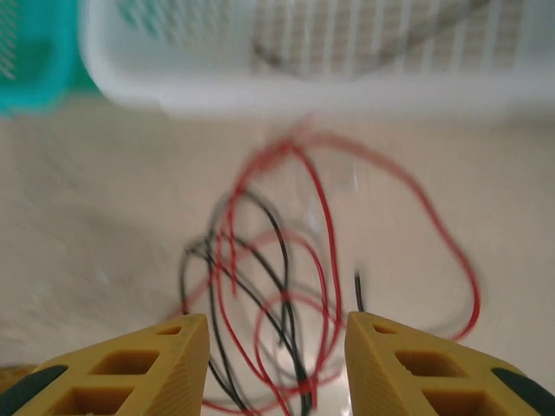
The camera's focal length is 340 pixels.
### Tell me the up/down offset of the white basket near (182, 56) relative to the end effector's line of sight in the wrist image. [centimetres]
up: 6.0 cm

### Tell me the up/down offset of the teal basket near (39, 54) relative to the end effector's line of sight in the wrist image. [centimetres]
up: 5.4 cm

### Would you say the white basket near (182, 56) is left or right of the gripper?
left

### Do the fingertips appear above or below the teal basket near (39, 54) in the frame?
below

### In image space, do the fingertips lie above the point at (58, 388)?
yes

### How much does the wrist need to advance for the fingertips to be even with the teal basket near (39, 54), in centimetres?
33.1 cm

